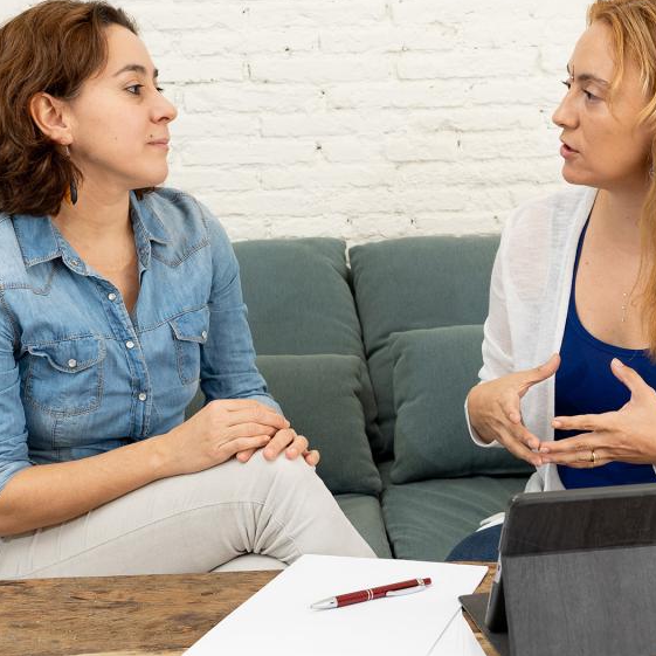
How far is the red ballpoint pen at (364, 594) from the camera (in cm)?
114.8
